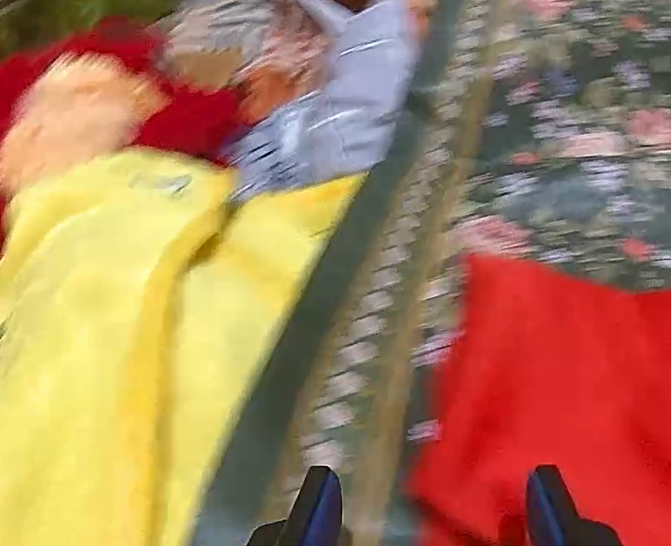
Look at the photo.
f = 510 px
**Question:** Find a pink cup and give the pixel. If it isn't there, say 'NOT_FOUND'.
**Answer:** NOT_FOUND

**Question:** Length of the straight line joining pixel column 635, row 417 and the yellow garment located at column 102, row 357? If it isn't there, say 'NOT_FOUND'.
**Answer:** 21 centimetres.

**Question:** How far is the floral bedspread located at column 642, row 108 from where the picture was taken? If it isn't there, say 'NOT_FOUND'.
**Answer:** 37 centimetres.

